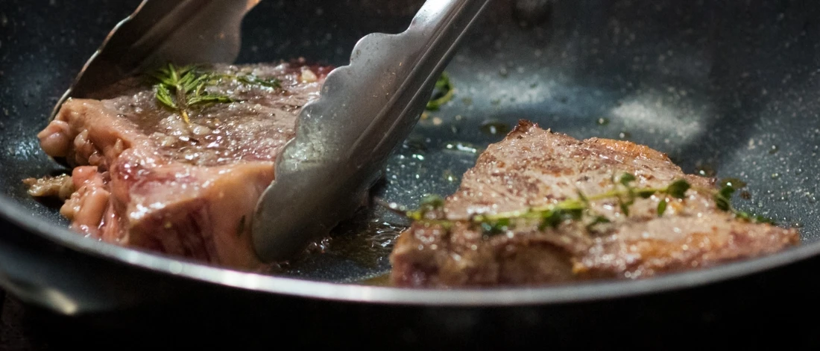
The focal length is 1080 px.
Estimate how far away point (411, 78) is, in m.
0.478
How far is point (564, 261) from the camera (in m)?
0.376
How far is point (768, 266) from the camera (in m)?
0.333
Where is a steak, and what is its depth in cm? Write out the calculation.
Position in the image: (574, 239)
Opposite edges: (400, 236), (794, 229)
Size in the image = √((794 - 400)² + (236 - 229)²) = 394 px
Real size ≈ 14.0 cm
Distance from the camera = focal length × real size / size in the image = 1080 × 14.0 / 394 = 38.4 cm
